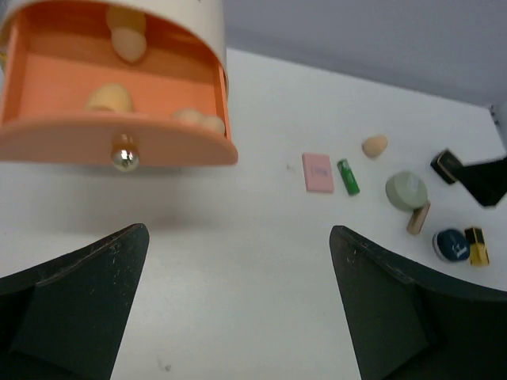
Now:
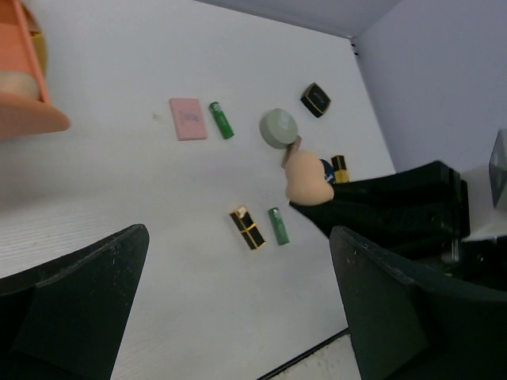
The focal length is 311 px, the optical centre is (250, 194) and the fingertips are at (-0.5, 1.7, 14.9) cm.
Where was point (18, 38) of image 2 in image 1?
[214, 94]
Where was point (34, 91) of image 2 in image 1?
[223, 130]
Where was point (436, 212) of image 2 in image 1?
out of view
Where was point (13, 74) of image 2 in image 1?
[212, 117]
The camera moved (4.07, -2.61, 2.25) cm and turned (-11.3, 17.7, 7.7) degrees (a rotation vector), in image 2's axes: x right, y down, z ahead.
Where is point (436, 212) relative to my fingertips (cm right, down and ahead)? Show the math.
Same point in image 1: out of view, so can't triangulate
Depth by eye: about 21.2 cm
Right of the camera: about 12.9 cm
Down from the camera: about 1.2 cm
From the fingertips = (right, down, depth) - fingertips = (12.9, 1.2, 21.2) - (-0.5, 1.7, 14.9) = (13.4, -0.5, 6.3) cm
Would closing now pinch that exact spot? no
